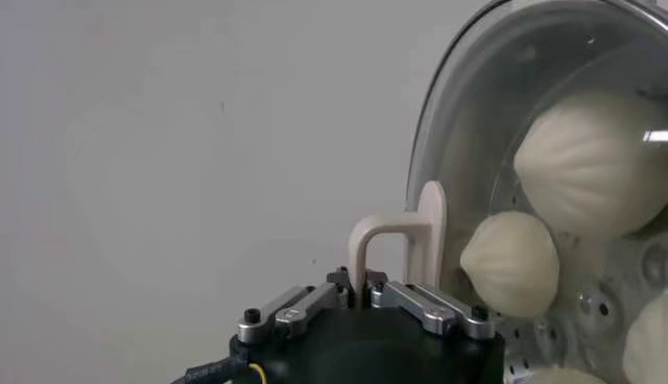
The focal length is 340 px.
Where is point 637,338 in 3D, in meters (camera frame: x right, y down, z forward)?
(0.114, 0.054, 0.129)

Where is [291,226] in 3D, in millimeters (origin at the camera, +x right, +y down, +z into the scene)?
(-68, 47, 514)

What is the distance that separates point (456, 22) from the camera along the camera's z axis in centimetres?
48.6

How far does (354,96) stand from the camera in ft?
1.62

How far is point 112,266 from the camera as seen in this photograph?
51.3 centimetres

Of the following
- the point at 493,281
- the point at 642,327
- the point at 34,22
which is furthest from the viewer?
the point at 34,22

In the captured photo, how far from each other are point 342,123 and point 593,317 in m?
0.38

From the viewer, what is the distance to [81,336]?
1.719ft

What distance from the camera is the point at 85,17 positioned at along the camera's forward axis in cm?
47.1

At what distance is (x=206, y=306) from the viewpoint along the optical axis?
20.67 inches

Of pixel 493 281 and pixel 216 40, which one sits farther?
pixel 216 40

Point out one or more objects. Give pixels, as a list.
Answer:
- glass lid (544, 125)

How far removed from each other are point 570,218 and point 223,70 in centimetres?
45.7

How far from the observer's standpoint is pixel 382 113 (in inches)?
19.60

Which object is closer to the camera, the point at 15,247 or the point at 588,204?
the point at 588,204

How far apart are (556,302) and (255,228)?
0.39 m

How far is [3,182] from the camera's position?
1.617ft

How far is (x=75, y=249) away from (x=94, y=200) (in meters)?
0.08
